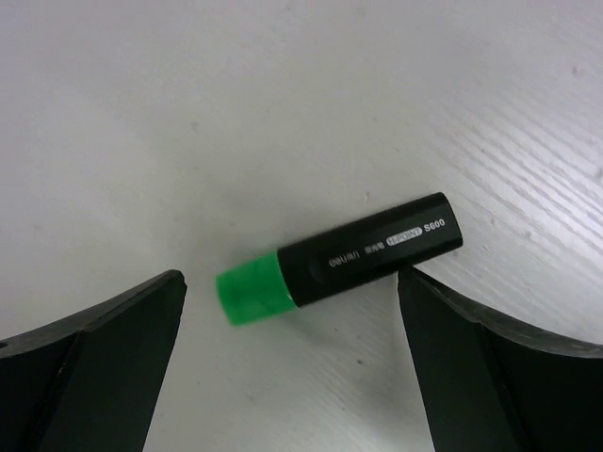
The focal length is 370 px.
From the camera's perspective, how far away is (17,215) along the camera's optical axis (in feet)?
0.672

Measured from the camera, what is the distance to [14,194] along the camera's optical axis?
0.205 metres

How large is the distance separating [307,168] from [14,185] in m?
0.167

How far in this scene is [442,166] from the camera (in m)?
0.155

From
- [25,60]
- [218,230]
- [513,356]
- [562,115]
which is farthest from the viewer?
[25,60]

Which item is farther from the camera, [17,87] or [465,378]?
[17,87]

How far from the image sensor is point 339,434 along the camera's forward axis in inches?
6.67

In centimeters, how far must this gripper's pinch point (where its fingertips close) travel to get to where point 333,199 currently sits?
4.1

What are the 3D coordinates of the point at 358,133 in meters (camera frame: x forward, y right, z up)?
(0.162, 0.024, 0.042)

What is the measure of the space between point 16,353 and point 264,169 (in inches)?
4.75

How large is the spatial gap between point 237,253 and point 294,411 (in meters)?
0.078

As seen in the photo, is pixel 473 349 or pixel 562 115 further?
pixel 562 115

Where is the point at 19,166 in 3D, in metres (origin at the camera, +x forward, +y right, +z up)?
(0.203, -0.157, 0.035)

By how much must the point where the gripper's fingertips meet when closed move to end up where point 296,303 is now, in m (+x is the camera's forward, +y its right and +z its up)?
(0.010, 0.002, -0.013)

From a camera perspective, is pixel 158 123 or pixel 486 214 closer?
pixel 486 214

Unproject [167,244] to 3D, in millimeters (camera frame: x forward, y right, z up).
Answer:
(185, -68, -8)

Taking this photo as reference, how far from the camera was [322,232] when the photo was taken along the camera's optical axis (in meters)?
0.167

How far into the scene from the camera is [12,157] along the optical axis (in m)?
0.204

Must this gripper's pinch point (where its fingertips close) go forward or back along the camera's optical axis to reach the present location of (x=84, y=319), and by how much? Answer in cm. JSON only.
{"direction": "back", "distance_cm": 5.6}

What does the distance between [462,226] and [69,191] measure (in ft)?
0.644

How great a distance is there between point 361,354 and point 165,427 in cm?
11.0

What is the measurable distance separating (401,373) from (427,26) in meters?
0.148

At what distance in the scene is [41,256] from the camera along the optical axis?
0.202 metres

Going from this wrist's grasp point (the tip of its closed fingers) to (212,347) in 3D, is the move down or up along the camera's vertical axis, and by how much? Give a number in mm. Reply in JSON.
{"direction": "down", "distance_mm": 39}

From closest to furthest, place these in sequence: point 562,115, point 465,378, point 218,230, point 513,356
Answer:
1. point 513,356
2. point 465,378
3. point 562,115
4. point 218,230

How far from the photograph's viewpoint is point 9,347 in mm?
75

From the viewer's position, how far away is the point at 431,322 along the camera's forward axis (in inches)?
4.36
